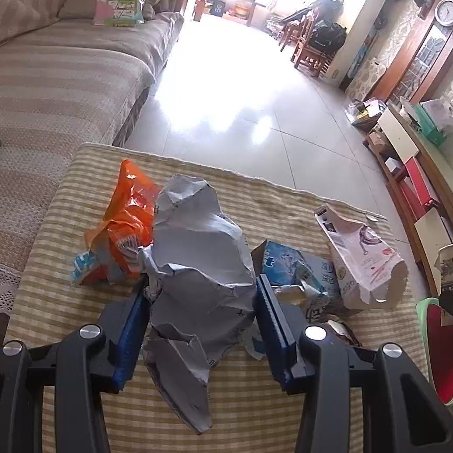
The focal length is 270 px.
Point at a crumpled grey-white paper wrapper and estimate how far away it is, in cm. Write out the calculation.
Pixel: (199, 267)
Opposite edges: (150, 303), (253, 303)
Size in pixels = 253 - 150 = 103 px
True size ≈ 4.0 cm
Depth = focal length · true size / size in pixels = 270 · 4.0 / 103 = 10.5 cm
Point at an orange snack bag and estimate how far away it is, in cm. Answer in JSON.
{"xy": [127, 210], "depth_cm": 21.7}
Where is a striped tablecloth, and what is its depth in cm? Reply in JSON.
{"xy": [247, 424], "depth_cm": 18.4}
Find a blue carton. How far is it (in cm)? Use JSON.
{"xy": [295, 267], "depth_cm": 23.6}
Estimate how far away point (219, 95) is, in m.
1.48
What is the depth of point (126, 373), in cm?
6.8
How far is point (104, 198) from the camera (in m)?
0.29
